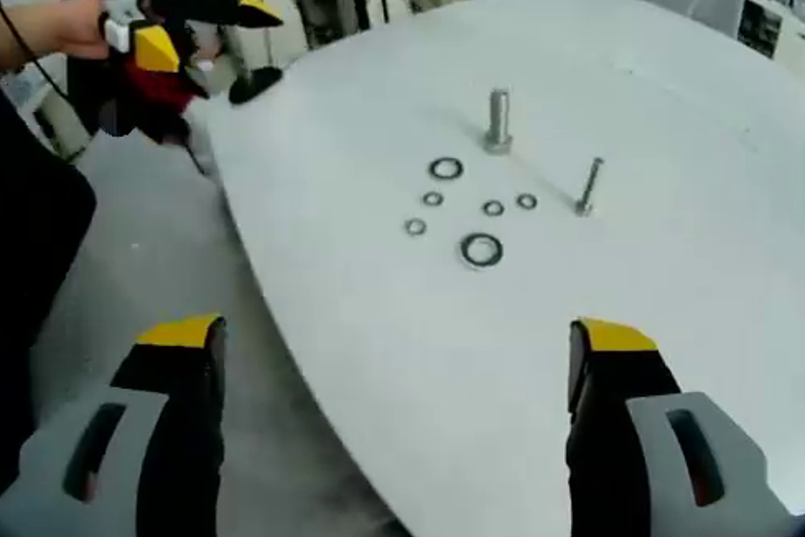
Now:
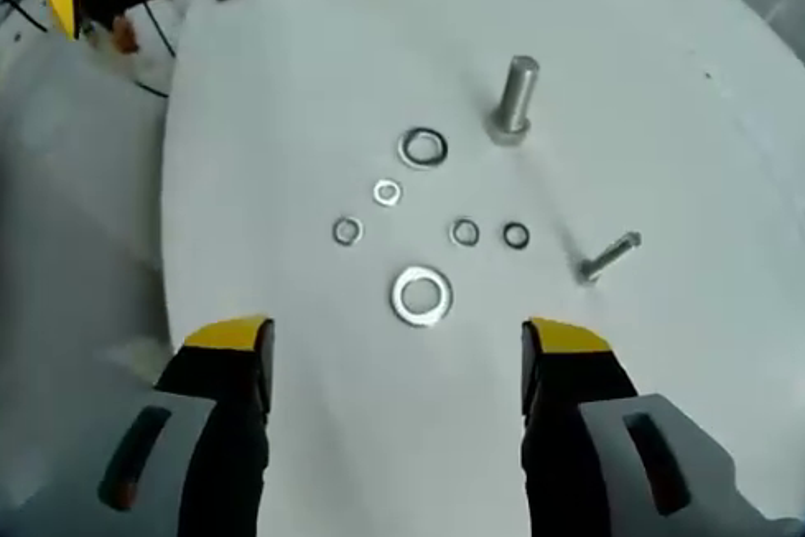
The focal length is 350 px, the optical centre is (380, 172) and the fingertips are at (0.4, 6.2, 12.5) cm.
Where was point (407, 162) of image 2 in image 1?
[438, 179]
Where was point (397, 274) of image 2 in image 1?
[459, 241]
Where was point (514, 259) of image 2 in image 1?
[531, 214]
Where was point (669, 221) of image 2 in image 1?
[636, 168]
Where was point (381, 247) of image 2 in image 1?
[442, 230]
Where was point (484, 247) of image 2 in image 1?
[509, 213]
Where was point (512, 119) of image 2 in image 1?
[500, 134]
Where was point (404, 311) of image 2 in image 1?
[473, 262]
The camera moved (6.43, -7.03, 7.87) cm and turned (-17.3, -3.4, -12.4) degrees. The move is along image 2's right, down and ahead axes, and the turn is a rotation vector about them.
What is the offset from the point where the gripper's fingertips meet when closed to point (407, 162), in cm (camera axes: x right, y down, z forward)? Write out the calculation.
Match in image 1: (438, 179)
Lens distortion: small
With the camera's turn undone = (438, 179) rotated by (17.3, 3.4, 12.4) degrees = (471, 86)
Disparity in y = 86 − 162 = -76 px
Pixels from centre = 86 − 172 = -86 px
Depth = (focal length × move down − pixels from centre × move ahead) ÷ disparity = (350 × (-7.03) − (-86) × 7.87) ÷ (-76) = (-2460.5 − (-676.82)) ÷ (-76) = -1783.68 ÷ (-76) = 23.5 cm
Right of the camera = (x − centre x) × depth ÷ focal length = (407 − 380) × 23.5 ÷ 350 = 1.8 cm
Down from the camera = (y − centre y) × depth ÷ focal length = (162 − 172) × 23.5 ÷ 350 = -0.7 cm
Offset = (right, down, depth) − fingertips = (1.8, -0.7, 23.5) − (0.4, 6.2, 12.5) = (1.4, -6.9, 11.0) cm
Would the fingertips close on that exact spot? no
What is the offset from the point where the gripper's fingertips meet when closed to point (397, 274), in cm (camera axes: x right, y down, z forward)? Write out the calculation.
Match in image 1: (459, 241)
Lens distortion: small
With the camera's turn undone = (459, 241) rotated by (17.3, 3.4, 12.4) degrees = (474, 153)
Disparity in y = 153 − 274 = -121 px
Pixels from centre = 153 − 172 = -19 px
Depth = (focal length × move down − pixels from centre × move ahead) ÷ disparity = (350 × (-7.03) − (-19) × 7.87) ÷ (-121) = (-2460.5 − (-149.53)) ÷ (-121) = -2310.97 ÷ (-121) = 19.1 cm
Right of the camera ≈ 1.0 cm
Down from the camera ≈ 5.7 cm
Offset = (right, down, depth) − fingertips = (1.0, 5.7, 19.1) − (0.4, 6.2, 12.5) = (0.6, -0.5, 6.6) cm
Would the fingertips close on that exact spot? no
